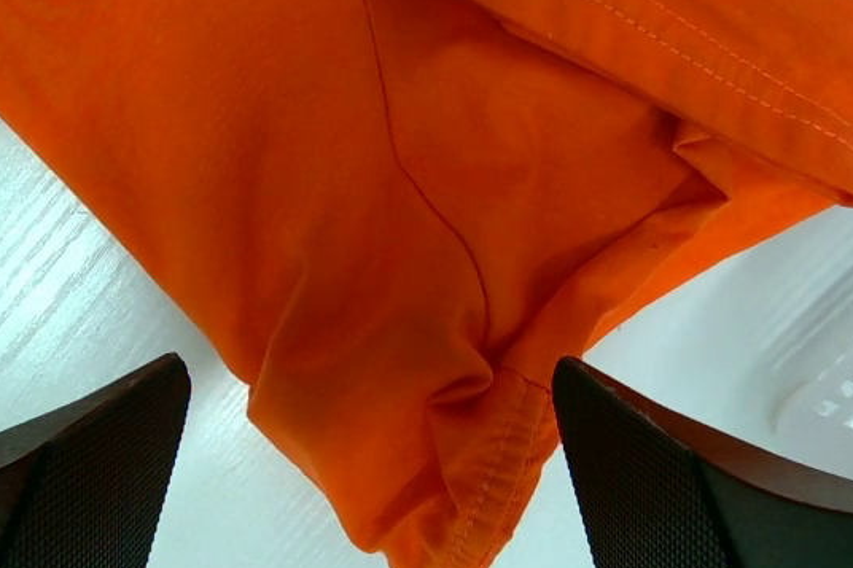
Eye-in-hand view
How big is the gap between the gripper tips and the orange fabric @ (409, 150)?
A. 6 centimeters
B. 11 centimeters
A. 6 centimeters
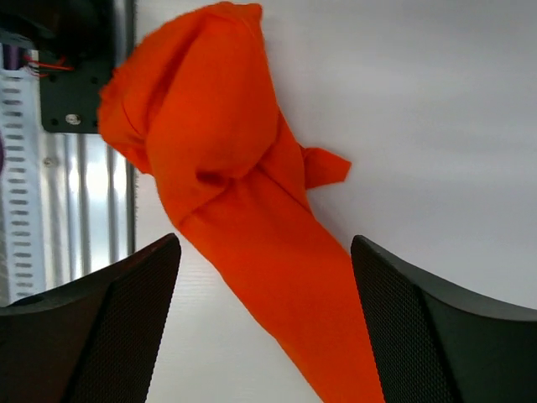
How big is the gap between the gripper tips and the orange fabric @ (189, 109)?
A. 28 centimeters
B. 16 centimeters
B. 16 centimeters
